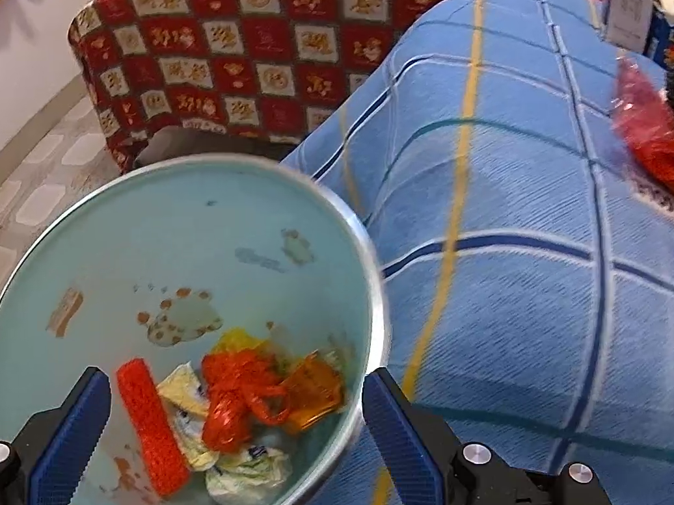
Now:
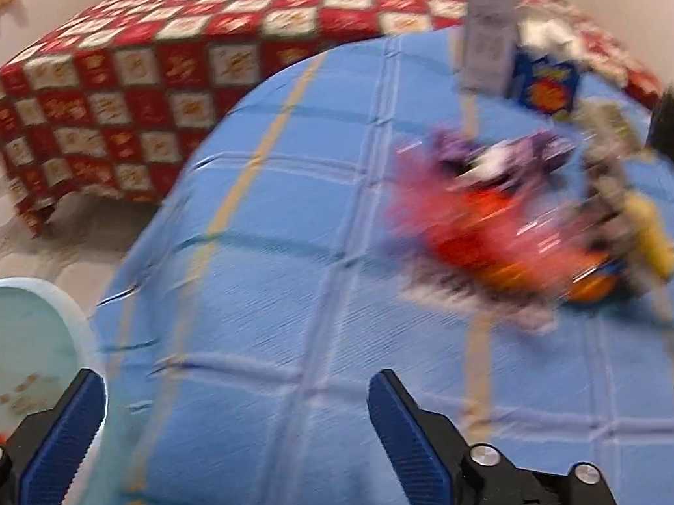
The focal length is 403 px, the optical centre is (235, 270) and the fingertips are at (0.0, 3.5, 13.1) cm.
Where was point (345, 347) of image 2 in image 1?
[616, 232]
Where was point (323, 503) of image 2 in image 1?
[638, 375]
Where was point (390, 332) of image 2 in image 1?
[638, 225]
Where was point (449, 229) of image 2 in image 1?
[665, 144]
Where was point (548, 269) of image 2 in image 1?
out of view
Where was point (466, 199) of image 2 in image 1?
[667, 125]
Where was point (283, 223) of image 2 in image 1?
[527, 119]
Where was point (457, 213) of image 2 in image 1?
[665, 133]
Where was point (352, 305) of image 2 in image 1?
[607, 197]
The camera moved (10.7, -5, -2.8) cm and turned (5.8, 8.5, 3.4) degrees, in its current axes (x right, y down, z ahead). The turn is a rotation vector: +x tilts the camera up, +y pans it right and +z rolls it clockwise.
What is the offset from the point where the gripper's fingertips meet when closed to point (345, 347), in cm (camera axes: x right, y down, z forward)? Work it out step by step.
In image 1: (616, 232)
Lens distortion: too large to triangulate
Depth by eye ≈ 17.7 cm
Right of the camera ≈ 5.0 cm
Down from the camera ≈ 3.5 cm
From the fingertips = (right, down, depth) - fingertips = (5.0, 3.5, 17.7) - (0.0, 3.5, 13.1) = (5.0, 0.0, 4.6) cm
Is that point where the fingertips would close? no
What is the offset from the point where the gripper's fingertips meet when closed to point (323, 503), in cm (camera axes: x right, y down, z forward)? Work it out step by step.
In image 1: (638, 375)
Lens distortion: too large to triangulate
Depth by eye ≈ 13.8 cm
Right of the camera ≈ 3.5 cm
Down from the camera ≈ 9.3 cm
From the fingertips = (right, down, depth) - fingertips = (3.5, 9.3, 13.8) - (0.0, 3.5, 13.1) = (3.5, 5.8, 0.7) cm
Is that point where the fingertips would close? no
